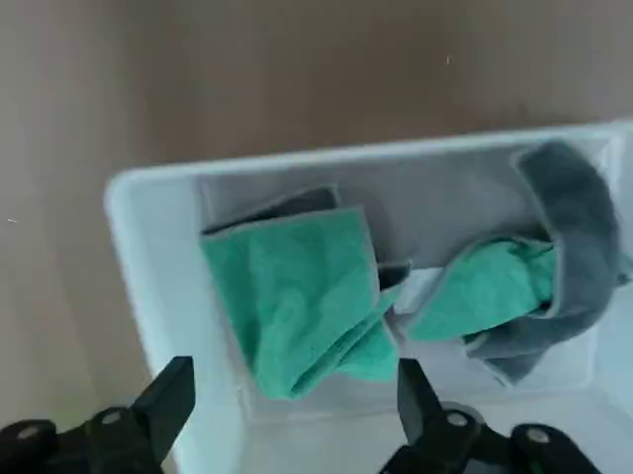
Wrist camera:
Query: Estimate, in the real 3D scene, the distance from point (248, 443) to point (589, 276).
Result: 26.7 cm.
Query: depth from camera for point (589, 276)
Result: 24.2 cm.
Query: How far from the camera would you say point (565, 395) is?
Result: 30.2 cm.
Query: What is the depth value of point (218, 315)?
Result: 27.1 cm.
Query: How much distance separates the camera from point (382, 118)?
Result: 24.5 cm.
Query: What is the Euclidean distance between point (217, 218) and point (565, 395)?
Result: 30.1 cm.
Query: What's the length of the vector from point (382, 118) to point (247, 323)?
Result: 16.1 cm.
